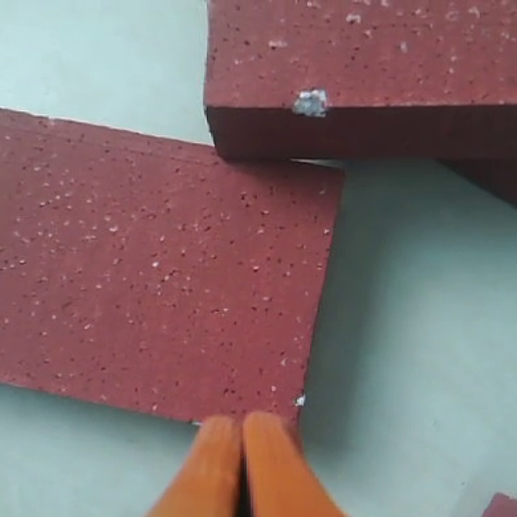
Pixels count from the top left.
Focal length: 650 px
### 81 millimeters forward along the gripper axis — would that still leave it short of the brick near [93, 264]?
Yes

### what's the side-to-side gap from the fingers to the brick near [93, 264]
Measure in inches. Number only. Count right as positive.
-2.5

